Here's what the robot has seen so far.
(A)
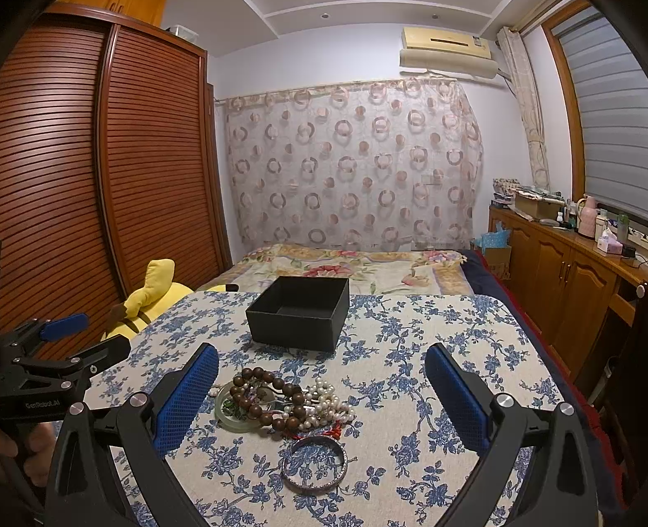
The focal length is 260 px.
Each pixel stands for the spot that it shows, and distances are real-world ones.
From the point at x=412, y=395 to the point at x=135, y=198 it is 112 cm.
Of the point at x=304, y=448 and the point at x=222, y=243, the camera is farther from the point at x=222, y=243.
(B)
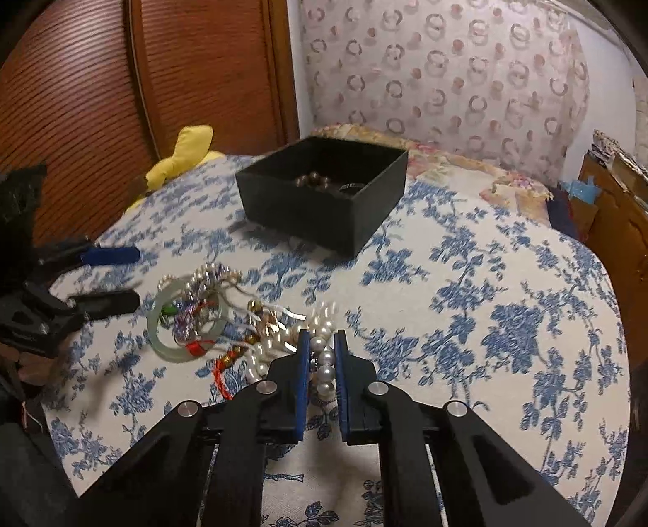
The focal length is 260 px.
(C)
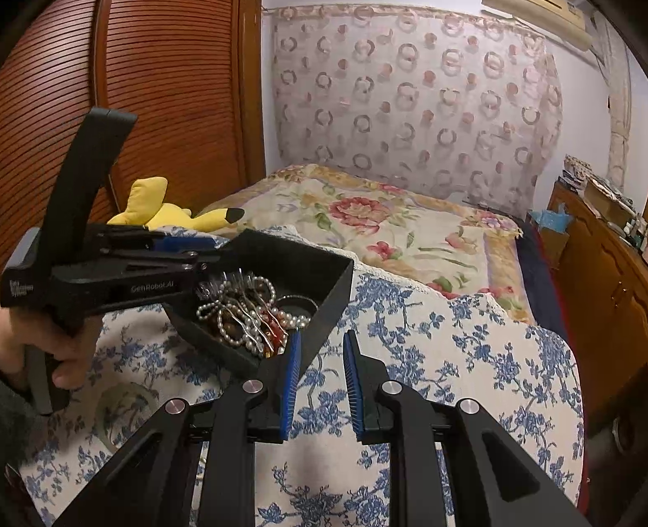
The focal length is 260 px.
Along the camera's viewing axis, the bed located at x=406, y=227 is 97 cm out.
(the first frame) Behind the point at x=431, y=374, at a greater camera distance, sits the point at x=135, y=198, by 71 cm.
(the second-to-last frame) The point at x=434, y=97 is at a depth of 148 cm.
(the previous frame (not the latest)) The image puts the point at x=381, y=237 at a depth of 23 cm.
